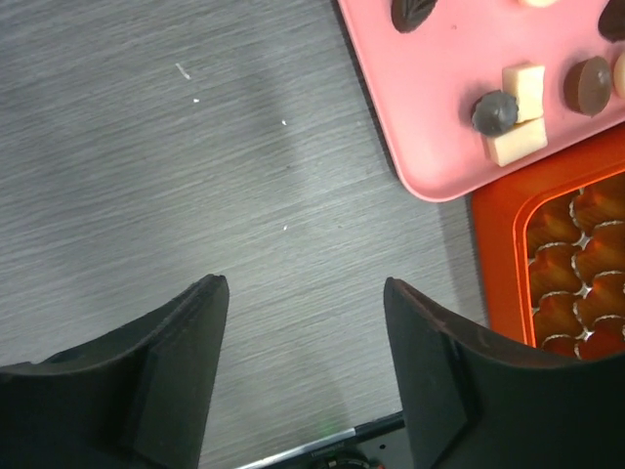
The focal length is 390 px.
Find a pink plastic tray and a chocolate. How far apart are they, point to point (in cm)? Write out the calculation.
Pink plastic tray: at (426, 75), depth: about 24.7 cm
Chocolate: at (589, 78), depth: about 24.8 cm
Difference across the image: about 10.8 cm
Depth difference = 24.8 - 24.7 = 0.1 cm
Straight-line distance = sqrt(difference across the image^2 + depth difference^2) = sqrt(10.8^2 + 0.1^2) = 10.8 cm
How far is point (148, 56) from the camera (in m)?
0.222
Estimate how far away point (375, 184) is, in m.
0.273
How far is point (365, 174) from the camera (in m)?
0.269
